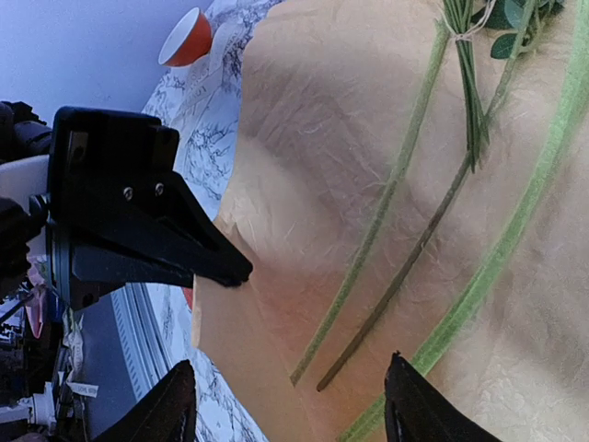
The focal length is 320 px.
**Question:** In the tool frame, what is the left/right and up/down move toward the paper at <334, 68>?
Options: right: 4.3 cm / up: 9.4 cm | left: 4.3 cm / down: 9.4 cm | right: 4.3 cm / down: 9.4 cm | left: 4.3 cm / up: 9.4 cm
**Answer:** right: 4.3 cm / up: 9.4 cm

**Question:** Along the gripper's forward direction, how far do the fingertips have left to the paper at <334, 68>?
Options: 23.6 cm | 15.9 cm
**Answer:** 23.6 cm

